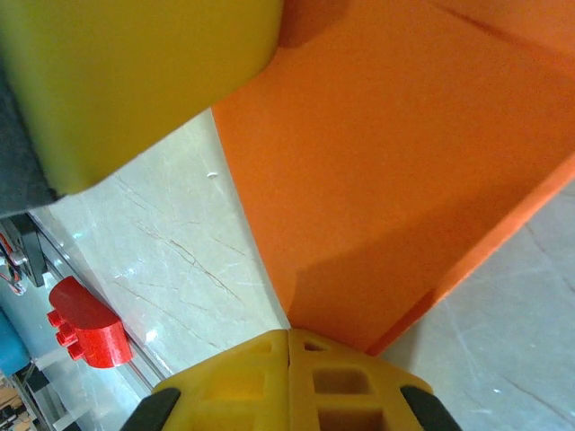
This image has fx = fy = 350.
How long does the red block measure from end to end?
60 mm

